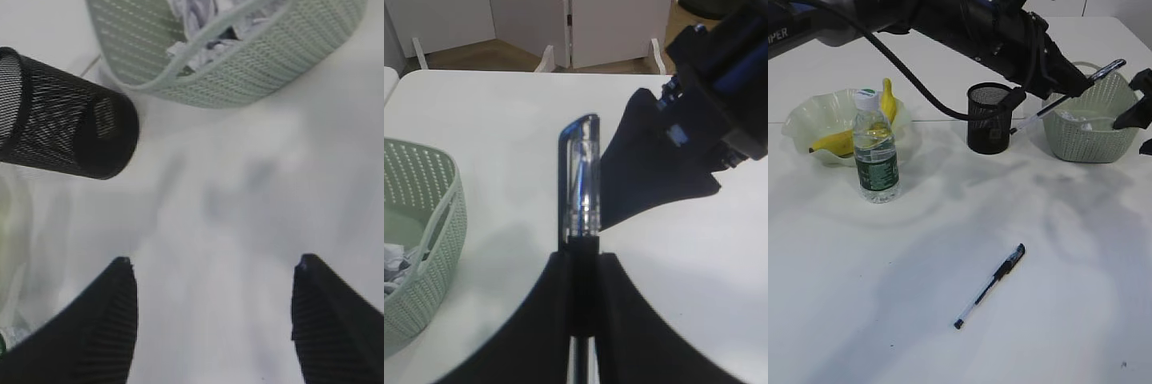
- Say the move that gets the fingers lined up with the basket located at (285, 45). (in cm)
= right 4.1, up 4.3
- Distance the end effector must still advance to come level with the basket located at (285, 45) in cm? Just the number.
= 13.3
